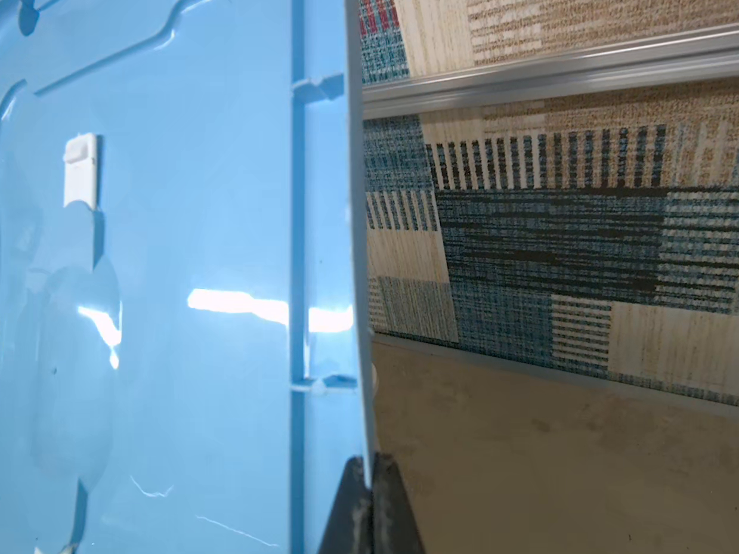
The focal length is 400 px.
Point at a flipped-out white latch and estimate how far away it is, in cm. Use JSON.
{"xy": [80, 189], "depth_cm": 16.5}
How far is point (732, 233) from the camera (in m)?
0.395
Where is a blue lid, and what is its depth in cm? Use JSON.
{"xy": [127, 390], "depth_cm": 14.1}
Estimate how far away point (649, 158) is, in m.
0.396
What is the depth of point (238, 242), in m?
0.128
